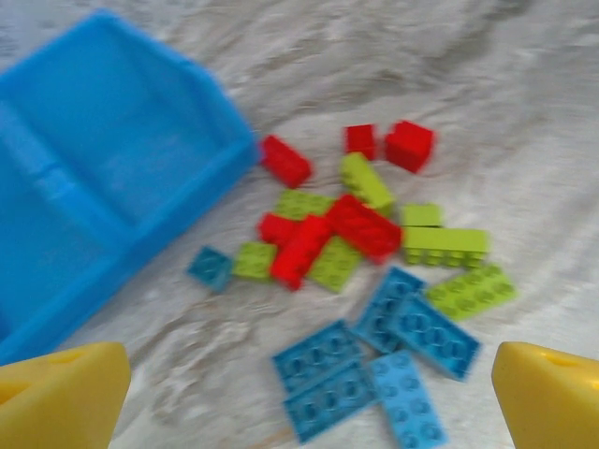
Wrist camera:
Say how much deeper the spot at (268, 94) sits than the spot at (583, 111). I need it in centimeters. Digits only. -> 9
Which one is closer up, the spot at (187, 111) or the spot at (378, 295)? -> spot at (378, 295)
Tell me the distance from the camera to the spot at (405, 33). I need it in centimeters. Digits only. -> 46
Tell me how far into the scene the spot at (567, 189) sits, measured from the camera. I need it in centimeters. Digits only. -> 33
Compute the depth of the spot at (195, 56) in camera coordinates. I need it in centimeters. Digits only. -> 52
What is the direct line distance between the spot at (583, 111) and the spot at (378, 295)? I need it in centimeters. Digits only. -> 29
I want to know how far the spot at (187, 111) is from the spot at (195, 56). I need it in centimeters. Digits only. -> 15
